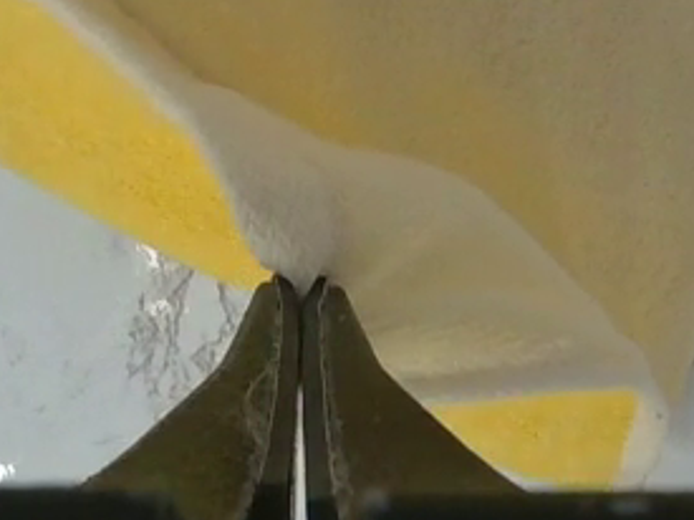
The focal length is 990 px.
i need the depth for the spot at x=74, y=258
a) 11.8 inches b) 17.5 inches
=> a
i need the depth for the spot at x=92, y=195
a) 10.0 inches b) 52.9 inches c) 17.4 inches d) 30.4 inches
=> a
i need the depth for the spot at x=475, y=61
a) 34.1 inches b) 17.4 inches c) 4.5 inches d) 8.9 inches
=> d
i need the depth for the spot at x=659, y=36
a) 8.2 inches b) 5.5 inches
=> a
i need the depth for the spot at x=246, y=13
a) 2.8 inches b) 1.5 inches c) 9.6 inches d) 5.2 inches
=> c
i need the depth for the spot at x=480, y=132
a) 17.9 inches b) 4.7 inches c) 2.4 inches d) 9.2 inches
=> d
